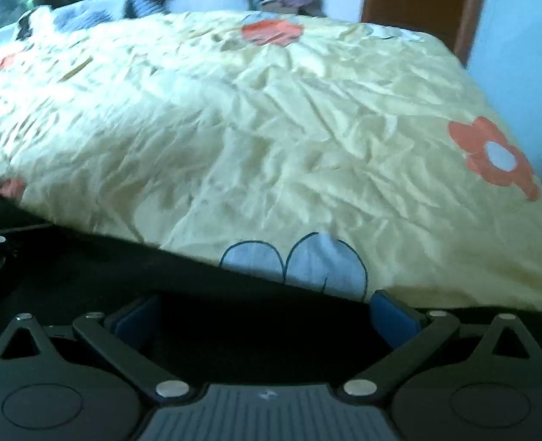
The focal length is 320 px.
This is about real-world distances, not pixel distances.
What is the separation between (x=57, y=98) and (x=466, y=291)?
16.59 inches

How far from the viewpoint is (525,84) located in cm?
59.6

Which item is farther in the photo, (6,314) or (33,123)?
(33,123)

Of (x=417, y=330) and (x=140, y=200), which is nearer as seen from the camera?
(x=417, y=330)

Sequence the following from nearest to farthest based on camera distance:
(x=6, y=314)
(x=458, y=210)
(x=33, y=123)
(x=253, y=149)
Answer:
(x=6, y=314) → (x=458, y=210) → (x=253, y=149) → (x=33, y=123)

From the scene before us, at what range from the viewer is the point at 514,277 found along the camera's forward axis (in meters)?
0.146

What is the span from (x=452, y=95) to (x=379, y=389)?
31.7 centimetres

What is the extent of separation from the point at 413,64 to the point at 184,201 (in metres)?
0.309

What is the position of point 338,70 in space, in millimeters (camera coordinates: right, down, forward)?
(68, -152, 295)

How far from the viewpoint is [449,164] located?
205 millimetres

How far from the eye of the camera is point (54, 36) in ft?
1.680

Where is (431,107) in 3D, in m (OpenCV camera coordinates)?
(0.147, -0.102, 0.252)

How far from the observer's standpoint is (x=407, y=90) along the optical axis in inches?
10.70

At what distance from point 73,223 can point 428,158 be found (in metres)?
0.244

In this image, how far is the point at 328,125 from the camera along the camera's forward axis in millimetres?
233

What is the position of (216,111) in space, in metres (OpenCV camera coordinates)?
(-0.045, -0.090, 0.249)

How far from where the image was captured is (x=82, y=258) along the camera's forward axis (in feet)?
0.512

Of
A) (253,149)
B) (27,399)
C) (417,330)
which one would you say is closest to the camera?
(27,399)

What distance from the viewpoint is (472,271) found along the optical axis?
15.1 centimetres

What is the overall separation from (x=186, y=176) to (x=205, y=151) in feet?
0.087

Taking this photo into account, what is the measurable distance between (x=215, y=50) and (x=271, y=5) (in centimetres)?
168.8

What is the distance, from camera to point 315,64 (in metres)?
0.303
